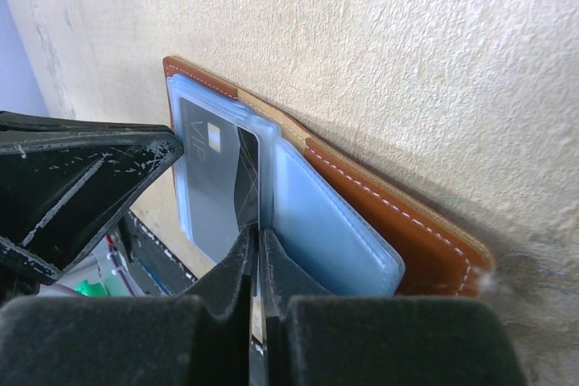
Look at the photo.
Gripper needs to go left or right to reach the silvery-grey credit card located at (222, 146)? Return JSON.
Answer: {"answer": "left"}
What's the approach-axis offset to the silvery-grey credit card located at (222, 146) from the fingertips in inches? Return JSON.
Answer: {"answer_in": 0.9}
